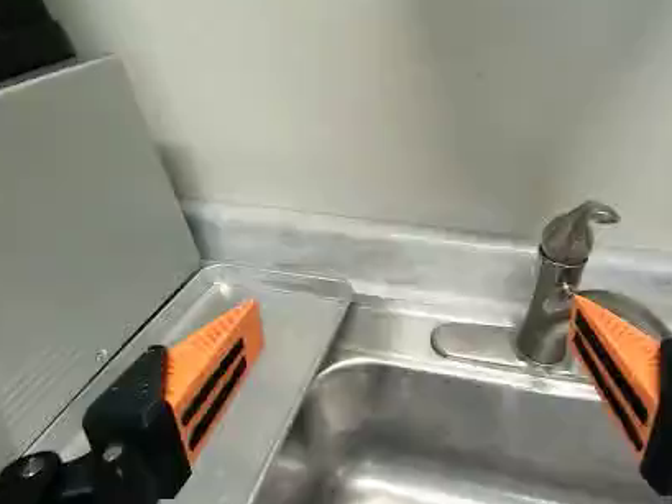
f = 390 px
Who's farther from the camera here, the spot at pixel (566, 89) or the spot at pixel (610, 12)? The spot at pixel (566, 89).
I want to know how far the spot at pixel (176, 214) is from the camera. 56.6 centimeters.
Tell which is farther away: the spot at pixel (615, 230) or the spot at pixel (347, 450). The spot at pixel (347, 450).
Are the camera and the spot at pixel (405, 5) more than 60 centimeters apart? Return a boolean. False
